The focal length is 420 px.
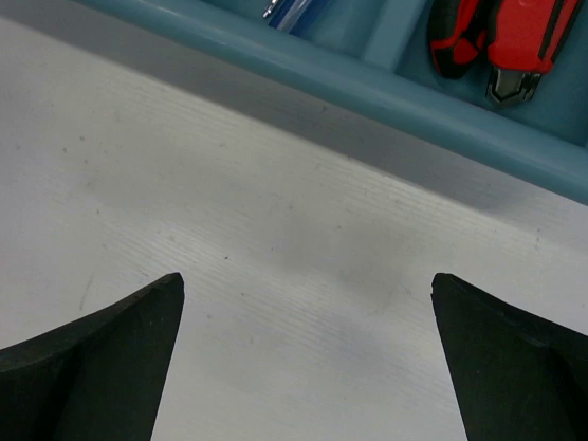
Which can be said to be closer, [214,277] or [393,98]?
[393,98]

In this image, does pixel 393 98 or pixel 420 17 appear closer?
pixel 393 98

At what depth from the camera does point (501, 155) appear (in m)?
0.166

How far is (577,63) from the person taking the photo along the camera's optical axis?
8.84 inches

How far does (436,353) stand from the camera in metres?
0.260

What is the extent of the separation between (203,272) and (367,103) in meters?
0.166

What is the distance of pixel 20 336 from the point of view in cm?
30.7

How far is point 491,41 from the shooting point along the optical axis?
0.707 feet

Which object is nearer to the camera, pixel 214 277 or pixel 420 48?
pixel 420 48

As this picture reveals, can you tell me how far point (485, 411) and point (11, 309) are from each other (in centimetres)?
32.6

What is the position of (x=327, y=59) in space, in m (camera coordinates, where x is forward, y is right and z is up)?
(0.176, 0.014, 0.068)

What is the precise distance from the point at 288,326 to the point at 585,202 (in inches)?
7.18

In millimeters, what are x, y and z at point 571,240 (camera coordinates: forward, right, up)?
(246, 170, -12)

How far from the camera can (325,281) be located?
0.886 ft

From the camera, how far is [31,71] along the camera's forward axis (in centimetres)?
29.9

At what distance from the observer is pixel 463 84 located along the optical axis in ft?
0.800

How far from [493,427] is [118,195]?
0.265 metres
